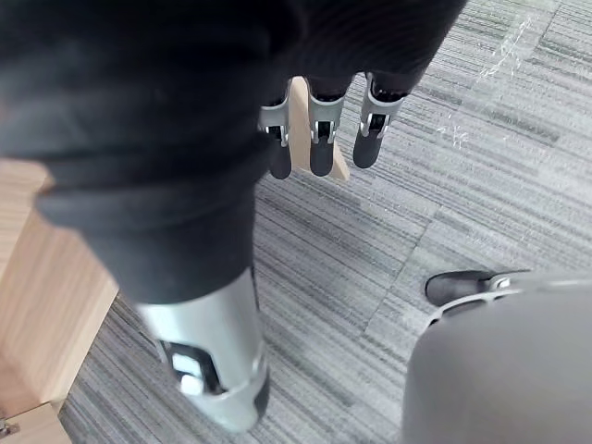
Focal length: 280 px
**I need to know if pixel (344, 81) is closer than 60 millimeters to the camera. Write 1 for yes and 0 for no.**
0

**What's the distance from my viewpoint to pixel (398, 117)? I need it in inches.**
about 22.2 inches

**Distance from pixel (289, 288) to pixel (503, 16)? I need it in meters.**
about 0.662 meters

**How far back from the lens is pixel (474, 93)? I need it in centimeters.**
about 51.9 centimeters

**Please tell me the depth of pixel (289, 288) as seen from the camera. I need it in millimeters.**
about 620 millimeters

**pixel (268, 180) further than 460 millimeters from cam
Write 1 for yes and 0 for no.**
1

